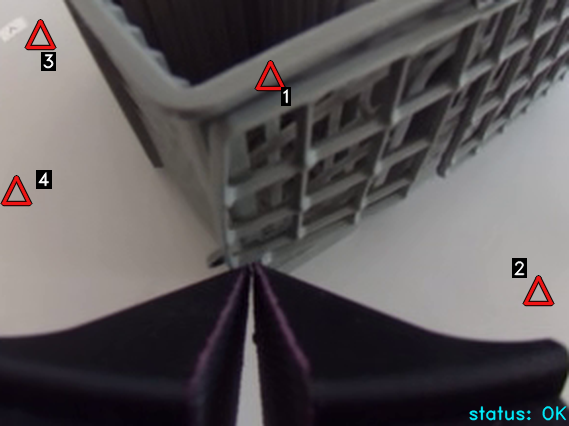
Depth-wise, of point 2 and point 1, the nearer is point 1.
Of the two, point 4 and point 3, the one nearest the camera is point 4.
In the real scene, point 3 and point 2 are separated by 28.1 centimetres, point to point.
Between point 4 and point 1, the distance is 16.2 centimetres.
